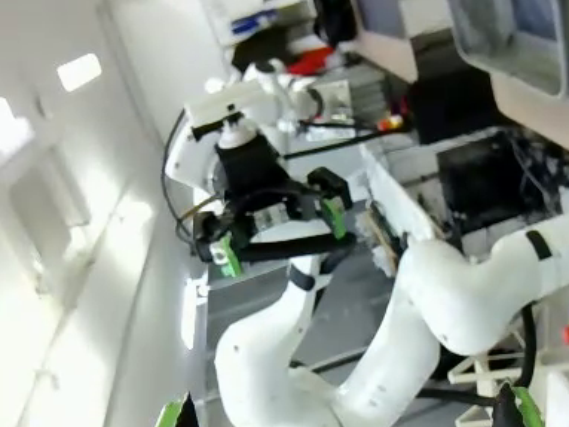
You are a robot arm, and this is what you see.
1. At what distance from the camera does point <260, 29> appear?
5.98 meters
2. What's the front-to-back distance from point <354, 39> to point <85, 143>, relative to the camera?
1.50 meters
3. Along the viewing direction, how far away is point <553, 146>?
2.38 meters
